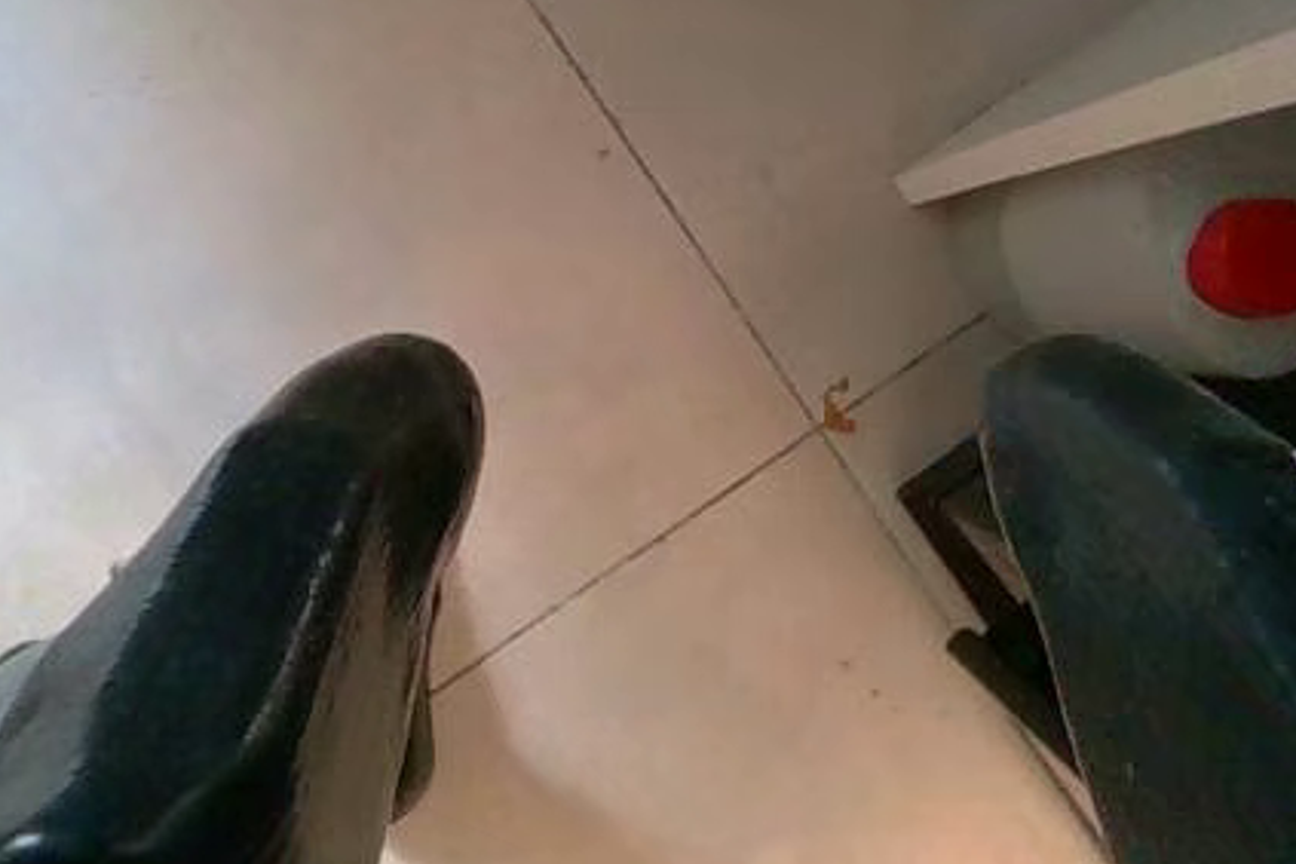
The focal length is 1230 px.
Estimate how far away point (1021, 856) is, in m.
0.696
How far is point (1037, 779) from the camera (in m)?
0.698
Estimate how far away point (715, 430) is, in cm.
67.9
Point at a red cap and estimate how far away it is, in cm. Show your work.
Position in the image: (1260, 255)
Opposite edges: (1260, 197), (1260, 320)
Span in the image = 320 - 197 = 123 px
Physical span ~ 4.8 cm
Depth = focal length * physical span / span in the image = 1230 * 4.8 / 123 = 48.0 cm
